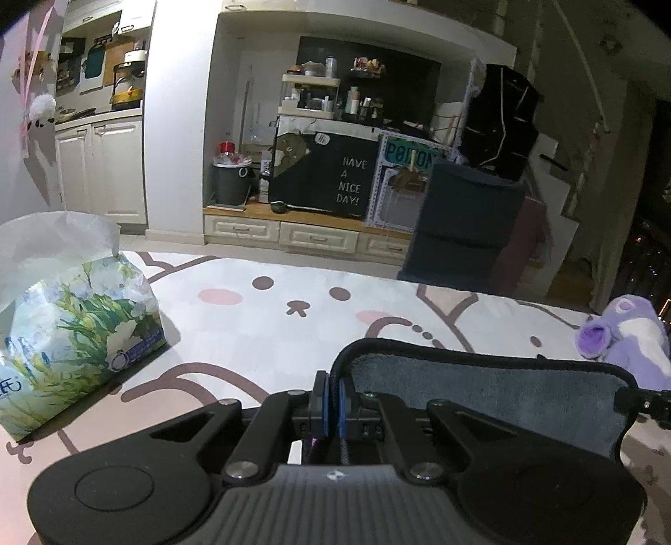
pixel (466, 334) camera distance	33.3 cm
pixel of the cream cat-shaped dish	no cream cat-shaped dish visible
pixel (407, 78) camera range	163.4 cm
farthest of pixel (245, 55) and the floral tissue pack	pixel (245, 55)
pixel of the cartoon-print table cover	(260, 319)
